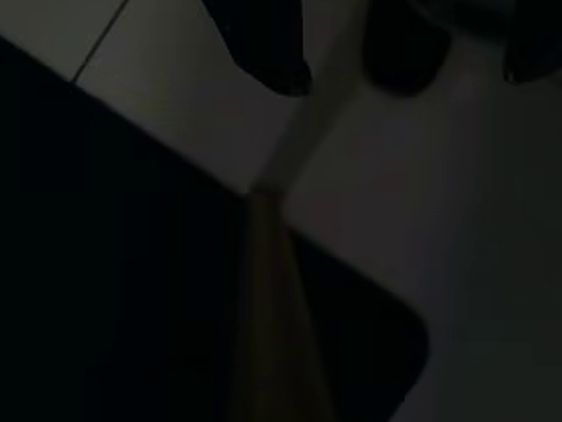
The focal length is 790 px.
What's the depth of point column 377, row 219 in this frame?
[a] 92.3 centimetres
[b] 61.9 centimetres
b
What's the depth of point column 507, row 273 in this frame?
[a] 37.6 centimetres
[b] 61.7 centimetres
b
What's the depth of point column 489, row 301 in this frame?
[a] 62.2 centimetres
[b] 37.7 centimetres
a
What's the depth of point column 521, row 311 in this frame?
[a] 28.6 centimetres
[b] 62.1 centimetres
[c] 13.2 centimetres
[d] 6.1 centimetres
b
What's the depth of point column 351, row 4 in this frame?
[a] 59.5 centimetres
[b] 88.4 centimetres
a
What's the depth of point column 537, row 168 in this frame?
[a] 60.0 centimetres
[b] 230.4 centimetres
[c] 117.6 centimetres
a
